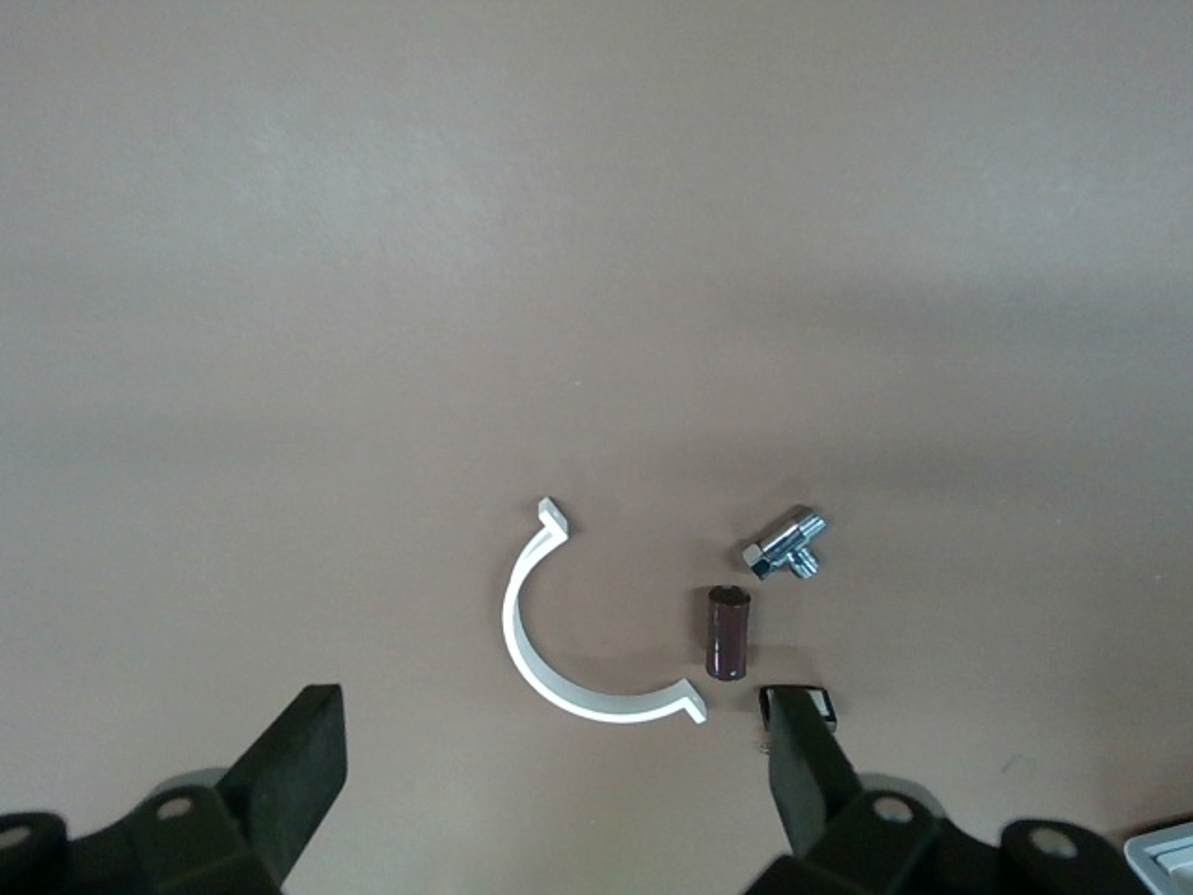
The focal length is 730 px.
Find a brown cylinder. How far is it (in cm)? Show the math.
Position in the image: (727, 601)
Opposite edges: (726, 679), (730, 586)
Apparent size = sqrt((730 - 726)**2 + (679 - 586)**2) = 93 px
Real size ~ 6.5 cm
Depth = focal length * real size / apparent size = 730 * 6.5 / 93 = 51.0 cm
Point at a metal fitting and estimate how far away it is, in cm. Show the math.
Position in the image: (785, 549)
Opposite edges: (759, 577), (824, 527)
Apparent size = sqrt((824 - 759)**2 + (577 - 527)**2) = 82 px
Real size ~ 5.5 cm
Depth = focal length * real size / apparent size = 730 * 5.5 / 82 = 49.0 cm
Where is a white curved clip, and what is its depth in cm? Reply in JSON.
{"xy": [599, 707], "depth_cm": 53.1}
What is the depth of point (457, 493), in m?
0.505
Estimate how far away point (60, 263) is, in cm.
47.0
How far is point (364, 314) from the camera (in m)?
0.472
